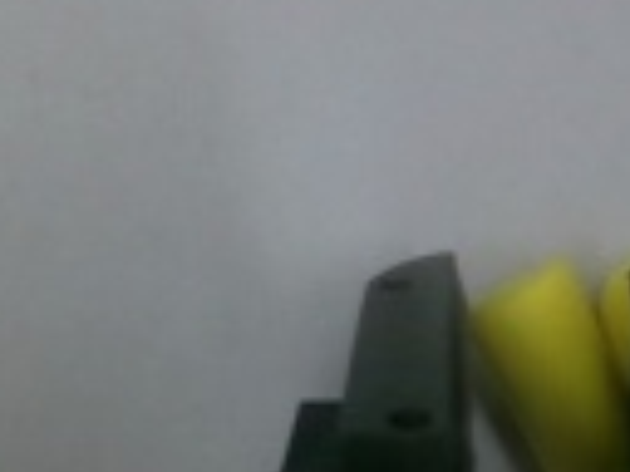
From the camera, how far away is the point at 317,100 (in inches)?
4.69

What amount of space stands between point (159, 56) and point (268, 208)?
0.021m

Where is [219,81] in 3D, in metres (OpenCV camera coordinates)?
(-0.010, -0.017, 0.120)

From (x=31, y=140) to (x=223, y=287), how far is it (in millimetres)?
26

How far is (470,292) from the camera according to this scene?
4.54 inches

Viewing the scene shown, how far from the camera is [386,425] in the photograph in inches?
2.84

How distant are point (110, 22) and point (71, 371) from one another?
38 mm

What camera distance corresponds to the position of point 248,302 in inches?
4.54

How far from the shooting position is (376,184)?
117mm

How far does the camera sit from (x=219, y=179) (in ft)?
0.386

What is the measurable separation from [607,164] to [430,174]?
0.79 inches

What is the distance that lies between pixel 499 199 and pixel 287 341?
28mm

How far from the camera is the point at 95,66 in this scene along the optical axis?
4.73 inches

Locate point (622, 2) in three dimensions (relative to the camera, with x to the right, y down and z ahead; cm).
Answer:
(3.6, -2.7, 12.0)

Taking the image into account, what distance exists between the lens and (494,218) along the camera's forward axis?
0.116 metres

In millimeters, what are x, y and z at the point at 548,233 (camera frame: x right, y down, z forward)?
(26, 0, 116)

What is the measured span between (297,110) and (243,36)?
0.010 metres

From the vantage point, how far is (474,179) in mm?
117
